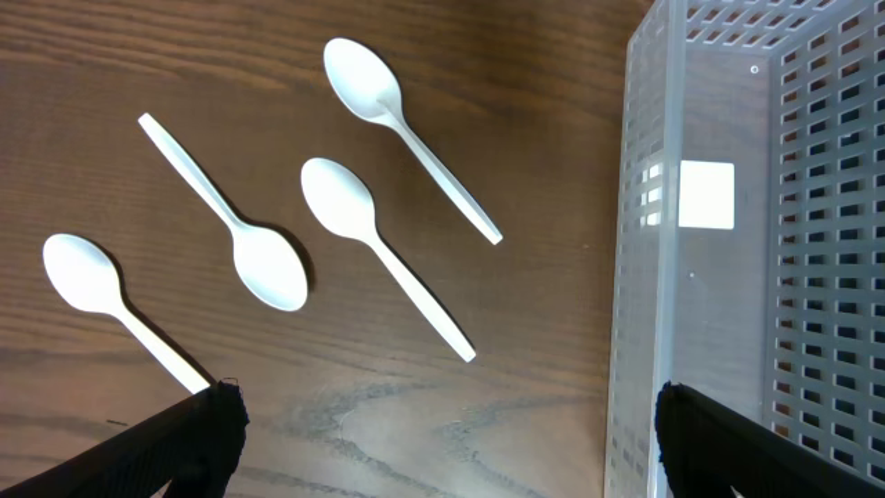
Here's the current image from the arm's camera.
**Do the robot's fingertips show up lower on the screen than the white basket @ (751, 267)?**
Yes.

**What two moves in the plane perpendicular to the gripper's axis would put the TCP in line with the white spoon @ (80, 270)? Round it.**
It's 24 centimeters left and 7 centimeters down in the gripper's frame.

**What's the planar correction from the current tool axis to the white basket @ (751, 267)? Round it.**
Shift 21 centimeters right and 7 centimeters down.

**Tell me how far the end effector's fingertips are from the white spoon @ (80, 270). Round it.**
Estimated at 31 centimeters.

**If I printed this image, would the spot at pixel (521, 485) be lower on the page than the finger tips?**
Yes.

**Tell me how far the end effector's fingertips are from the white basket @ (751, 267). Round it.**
Estimated at 29 centimeters.

